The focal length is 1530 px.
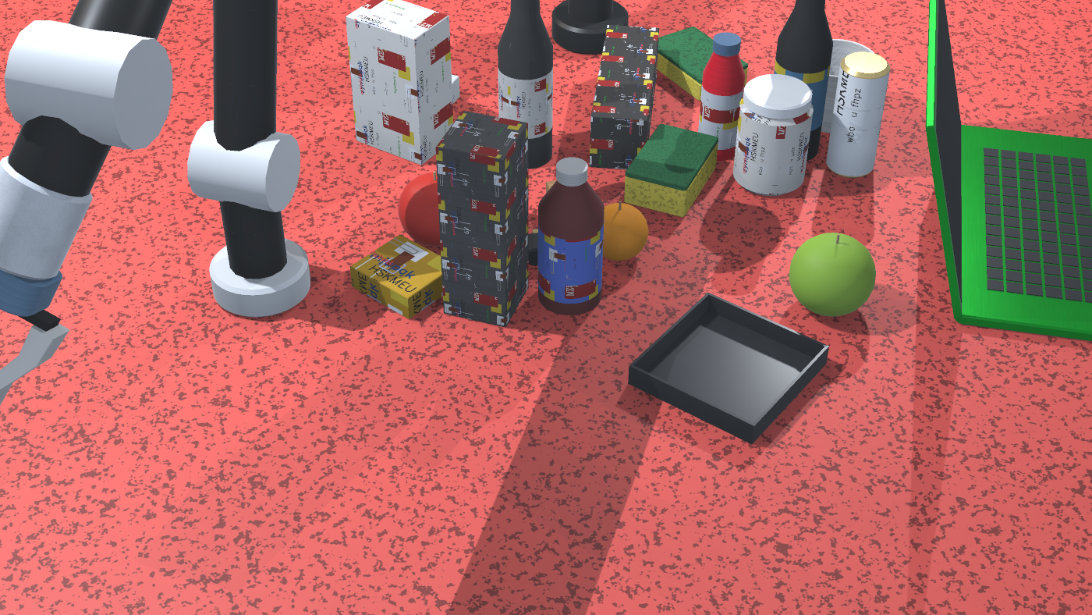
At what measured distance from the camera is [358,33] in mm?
1660

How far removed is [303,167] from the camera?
1.715 m

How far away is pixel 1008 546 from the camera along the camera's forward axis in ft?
4.199

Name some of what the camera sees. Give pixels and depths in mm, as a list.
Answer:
- bottle [722,94]: 1674 mm

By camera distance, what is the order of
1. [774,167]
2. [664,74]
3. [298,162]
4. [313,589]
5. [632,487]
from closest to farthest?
[313,589] < [632,487] < [298,162] < [774,167] < [664,74]

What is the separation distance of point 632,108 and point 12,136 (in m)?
0.714

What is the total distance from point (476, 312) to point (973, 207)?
556 mm

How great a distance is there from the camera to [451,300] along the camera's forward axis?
1500mm

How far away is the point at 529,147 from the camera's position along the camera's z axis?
1.696 meters

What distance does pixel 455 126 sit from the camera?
141.7cm

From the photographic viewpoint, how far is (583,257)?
4.828 ft

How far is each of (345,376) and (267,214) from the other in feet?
0.570

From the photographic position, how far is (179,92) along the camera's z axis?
6.033 ft

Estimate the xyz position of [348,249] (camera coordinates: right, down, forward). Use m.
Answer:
(-0.207, -0.061, 1.597)

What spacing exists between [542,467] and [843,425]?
28.0cm

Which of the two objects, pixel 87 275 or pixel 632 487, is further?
pixel 87 275

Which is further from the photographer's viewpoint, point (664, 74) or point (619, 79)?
point (664, 74)

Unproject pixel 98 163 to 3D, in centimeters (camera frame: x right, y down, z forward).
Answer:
(-30.1, -9.7, 102.7)
